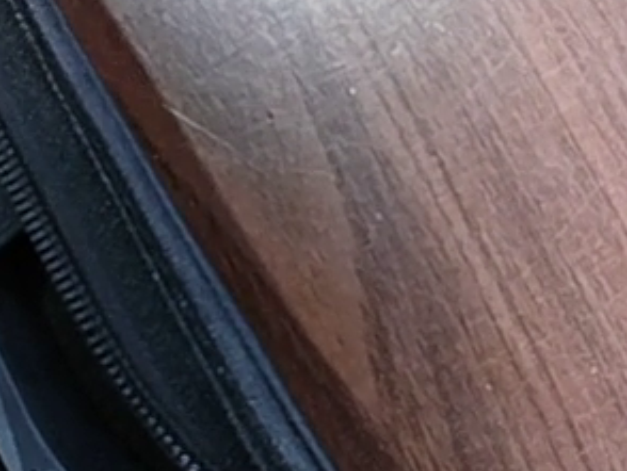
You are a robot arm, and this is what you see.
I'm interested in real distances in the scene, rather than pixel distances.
Can you estimate how far the point at (58,212) is from the point at (158,156)? Round it. Spell it out.
Answer:
four centimetres
Find the real distance, not the image one, between the point at (190,399) and the point at (497,254). Round it. Spell it out.
Answer:
six centimetres
Between the point at (47,158) and the point at (497,254), which is further from where the shot was taken?
Answer:
the point at (497,254)
Compare the depth of the point at (58,212) and the point at (438,15). Which is farther?
Answer:
the point at (438,15)
